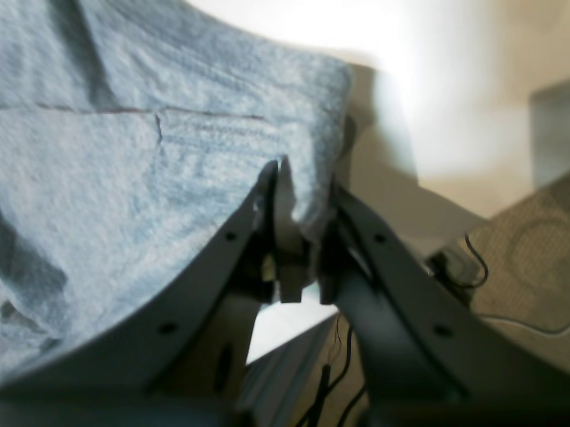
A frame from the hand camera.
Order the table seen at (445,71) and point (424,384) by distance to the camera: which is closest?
point (424,384)
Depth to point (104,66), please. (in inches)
5.6 inches
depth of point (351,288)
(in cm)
8.4 centimetres
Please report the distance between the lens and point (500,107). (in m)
0.090 metres
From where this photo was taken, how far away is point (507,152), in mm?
93 millimetres
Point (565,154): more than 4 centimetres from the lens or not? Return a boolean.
true
